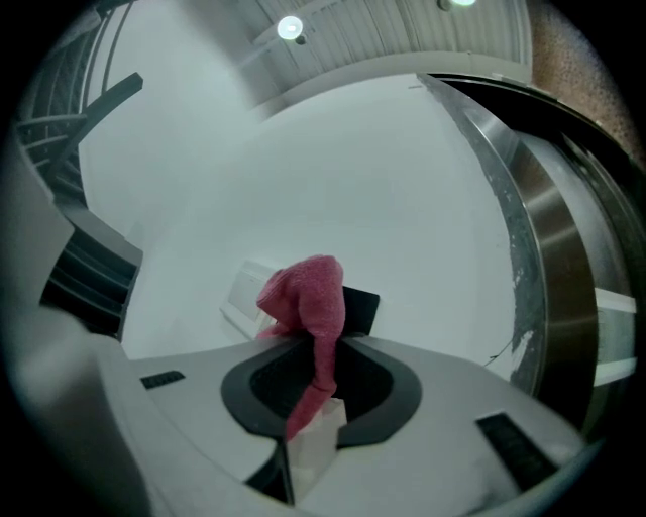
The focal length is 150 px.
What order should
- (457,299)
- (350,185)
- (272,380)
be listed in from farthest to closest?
(350,185) > (457,299) > (272,380)

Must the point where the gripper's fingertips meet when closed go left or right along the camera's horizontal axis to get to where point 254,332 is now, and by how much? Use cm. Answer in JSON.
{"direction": "left", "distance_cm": 7.0}

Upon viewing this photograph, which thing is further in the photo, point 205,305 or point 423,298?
point 205,305

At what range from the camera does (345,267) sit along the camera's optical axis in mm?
144

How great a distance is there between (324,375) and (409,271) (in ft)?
0.347

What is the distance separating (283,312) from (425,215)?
156mm

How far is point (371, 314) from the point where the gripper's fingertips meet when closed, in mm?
46

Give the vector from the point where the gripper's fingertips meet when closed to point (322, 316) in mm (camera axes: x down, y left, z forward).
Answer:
(-12, -5, -12)

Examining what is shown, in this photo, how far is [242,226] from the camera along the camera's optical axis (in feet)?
0.848

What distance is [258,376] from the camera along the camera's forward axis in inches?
2.10

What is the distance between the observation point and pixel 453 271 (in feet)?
0.335

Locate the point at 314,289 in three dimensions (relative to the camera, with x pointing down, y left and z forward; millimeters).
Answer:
(23, 7, 96)

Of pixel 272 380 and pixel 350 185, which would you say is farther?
pixel 350 185

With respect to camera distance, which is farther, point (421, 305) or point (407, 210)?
point (407, 210)

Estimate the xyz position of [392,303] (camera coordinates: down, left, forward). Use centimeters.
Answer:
(4.0, -5.4, 11.3)

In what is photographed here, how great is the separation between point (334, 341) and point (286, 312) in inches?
1.53

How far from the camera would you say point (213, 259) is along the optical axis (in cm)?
25.4

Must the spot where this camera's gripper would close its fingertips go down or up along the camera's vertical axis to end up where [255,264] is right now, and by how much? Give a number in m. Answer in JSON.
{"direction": "up", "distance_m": 0.039}

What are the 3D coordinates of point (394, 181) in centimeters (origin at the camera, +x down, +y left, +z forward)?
(-9.0, -8.5, 16.9)

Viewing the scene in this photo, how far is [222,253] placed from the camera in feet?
0.810

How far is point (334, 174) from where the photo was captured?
0.222 meters

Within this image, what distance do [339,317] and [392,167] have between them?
0.199 m

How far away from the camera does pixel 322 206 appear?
0.197 meters

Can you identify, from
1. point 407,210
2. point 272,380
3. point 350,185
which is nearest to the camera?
point 272,380

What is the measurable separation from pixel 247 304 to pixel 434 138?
364 millimetres

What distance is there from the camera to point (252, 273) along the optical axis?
190 mm

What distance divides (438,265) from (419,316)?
0.046 metres
